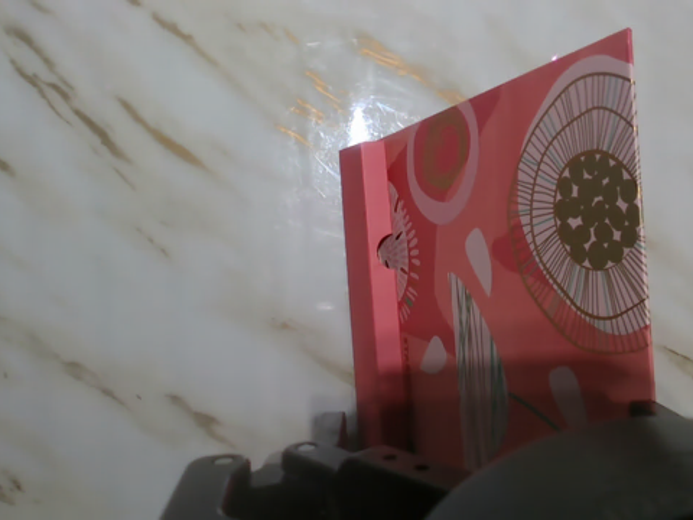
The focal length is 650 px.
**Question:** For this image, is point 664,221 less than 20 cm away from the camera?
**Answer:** No.

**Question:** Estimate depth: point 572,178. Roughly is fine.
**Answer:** Roughly 25 cm.

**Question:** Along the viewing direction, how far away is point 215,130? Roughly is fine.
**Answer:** I'd say 43 cm.

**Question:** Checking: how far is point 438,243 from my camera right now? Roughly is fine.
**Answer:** I'd estimate 35 cm.

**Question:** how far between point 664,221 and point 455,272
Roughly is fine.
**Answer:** Roughly 17 cm.

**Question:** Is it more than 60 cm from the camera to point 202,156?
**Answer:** No.

